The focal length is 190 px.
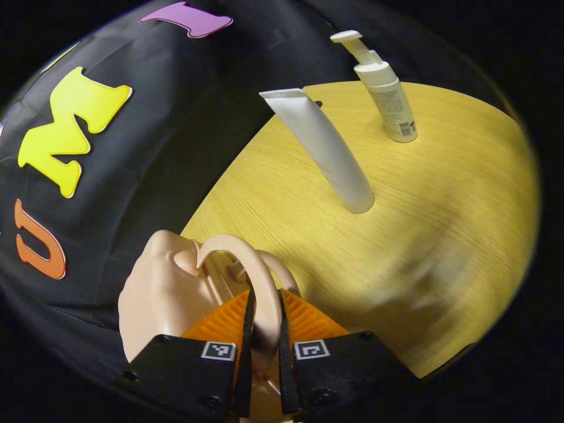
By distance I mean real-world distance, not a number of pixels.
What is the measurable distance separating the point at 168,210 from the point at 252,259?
1.287 feet

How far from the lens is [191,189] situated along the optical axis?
41.7cm

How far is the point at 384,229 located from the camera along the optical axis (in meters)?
0.192

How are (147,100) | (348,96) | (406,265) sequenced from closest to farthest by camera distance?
(406,265) → (147,100) → (348,96)

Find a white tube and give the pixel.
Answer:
(324,150)

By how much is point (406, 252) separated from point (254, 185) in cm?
31.5

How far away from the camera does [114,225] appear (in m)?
0.327

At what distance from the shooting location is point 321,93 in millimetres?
409

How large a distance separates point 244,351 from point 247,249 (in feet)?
0.247

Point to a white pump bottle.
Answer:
(389,97)

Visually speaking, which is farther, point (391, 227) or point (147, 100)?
point (147, 100)

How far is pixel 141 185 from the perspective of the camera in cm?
33.4

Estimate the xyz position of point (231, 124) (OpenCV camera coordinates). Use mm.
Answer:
(-116, -239, 391)

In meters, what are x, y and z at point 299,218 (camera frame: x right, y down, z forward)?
(0.027, 0.012, 0.278)

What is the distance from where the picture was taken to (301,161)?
1.082ft

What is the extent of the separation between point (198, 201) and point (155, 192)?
0.117 m

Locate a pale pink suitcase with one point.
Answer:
(157,294)

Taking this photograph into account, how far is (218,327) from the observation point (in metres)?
0.077

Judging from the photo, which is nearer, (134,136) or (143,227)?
(134,136)

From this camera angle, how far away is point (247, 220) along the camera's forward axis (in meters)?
0.349

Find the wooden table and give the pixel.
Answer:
(421, 235)
